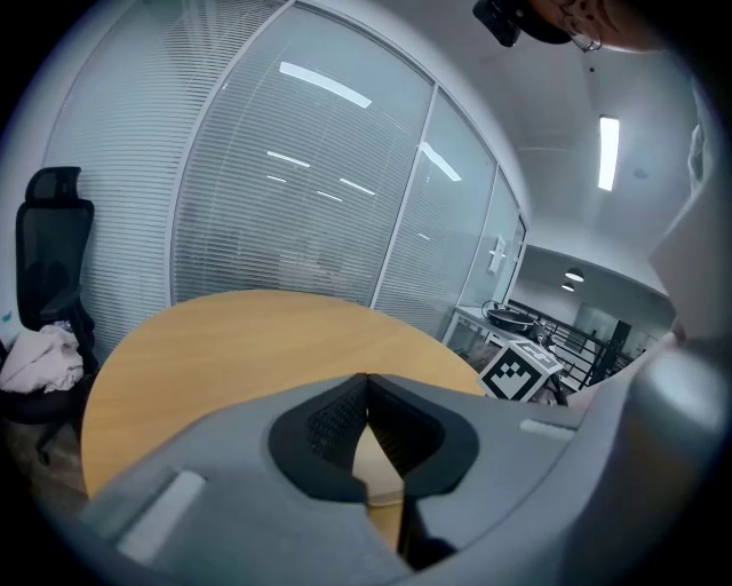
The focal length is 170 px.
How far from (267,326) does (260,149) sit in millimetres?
706

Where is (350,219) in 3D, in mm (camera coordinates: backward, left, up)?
(-837, 81, 370)

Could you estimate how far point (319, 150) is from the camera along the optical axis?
25.09 inches

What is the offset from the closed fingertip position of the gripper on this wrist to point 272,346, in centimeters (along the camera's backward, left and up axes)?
(-26.9, 23.5, -7.9)

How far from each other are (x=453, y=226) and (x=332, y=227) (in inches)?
39.11

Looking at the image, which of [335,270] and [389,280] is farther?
[389,280]

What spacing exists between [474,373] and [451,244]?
3.592 ft

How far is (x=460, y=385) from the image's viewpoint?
42.0 cm

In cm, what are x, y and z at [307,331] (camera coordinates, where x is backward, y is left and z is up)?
(-49.6, 17.9, -11.9)

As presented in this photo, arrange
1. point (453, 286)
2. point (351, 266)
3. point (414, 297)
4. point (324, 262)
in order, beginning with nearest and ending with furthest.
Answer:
point (324, 262) → point (351, 266) → point (414, 297) → point (453, 286)

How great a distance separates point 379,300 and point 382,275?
170 millimetres

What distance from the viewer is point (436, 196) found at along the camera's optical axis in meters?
1.054

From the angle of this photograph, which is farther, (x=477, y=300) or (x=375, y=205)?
(x=477, y=300)

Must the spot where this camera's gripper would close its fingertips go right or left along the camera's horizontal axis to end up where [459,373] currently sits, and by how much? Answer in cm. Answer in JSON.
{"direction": "right", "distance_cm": 28.7}

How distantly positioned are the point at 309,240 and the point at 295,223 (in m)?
0.102

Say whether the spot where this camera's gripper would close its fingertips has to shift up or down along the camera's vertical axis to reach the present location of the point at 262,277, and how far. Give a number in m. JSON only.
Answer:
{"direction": "up", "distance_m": 0.119}

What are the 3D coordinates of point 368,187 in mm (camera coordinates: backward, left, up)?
(-818, -12, 546)

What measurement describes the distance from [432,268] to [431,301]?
0.306m

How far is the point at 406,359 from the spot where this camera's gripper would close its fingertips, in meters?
0.424

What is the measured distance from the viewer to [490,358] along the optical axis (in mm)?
2396

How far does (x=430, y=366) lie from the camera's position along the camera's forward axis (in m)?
0.482

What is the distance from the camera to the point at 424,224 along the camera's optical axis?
108.9 centimetres

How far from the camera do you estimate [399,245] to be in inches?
41.03

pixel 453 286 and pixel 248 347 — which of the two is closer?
pixel 248 347

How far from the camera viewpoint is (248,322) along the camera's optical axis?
1.432ft

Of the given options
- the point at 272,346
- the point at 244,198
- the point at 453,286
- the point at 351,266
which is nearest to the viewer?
the point at 272,346

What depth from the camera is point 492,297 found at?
7.480 ft
